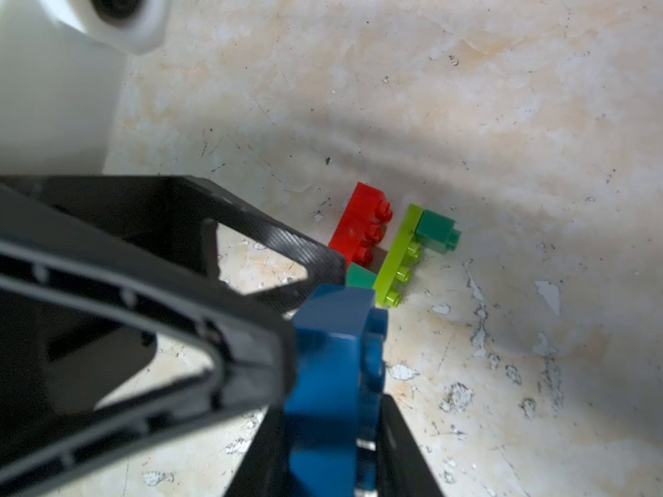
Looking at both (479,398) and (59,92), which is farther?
(479,398)

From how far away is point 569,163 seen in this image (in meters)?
0.210

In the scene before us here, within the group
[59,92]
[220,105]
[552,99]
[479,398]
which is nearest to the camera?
[59,92]

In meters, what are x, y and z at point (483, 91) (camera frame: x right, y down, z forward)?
(0.112, -0.109, 0.235)

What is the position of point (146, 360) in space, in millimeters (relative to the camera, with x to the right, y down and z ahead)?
(-61, 34, 106)

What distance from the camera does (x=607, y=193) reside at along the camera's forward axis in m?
0.201

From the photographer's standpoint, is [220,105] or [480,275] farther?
[220,105]

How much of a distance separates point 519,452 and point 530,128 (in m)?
0.189

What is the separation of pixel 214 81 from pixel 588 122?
12.58 inches

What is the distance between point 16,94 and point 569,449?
0.270 meters

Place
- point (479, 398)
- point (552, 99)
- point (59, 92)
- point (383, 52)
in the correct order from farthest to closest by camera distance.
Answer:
point (383, 52), point (552, 99), point (479, 398), point (59, 92)

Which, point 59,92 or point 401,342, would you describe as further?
point 401,342

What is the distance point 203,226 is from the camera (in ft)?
0.393

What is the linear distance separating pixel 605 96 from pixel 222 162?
29.3cm

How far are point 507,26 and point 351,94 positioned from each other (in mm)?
125

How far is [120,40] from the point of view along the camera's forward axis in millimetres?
80

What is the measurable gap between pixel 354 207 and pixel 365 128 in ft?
0.266

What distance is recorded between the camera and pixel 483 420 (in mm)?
196

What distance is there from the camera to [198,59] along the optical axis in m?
0.334

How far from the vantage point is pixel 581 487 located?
0.586 feet

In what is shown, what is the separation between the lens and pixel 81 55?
0.279ft

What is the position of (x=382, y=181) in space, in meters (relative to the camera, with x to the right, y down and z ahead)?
(0.039, -0.048, 0.243)

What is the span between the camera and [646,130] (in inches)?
7.92
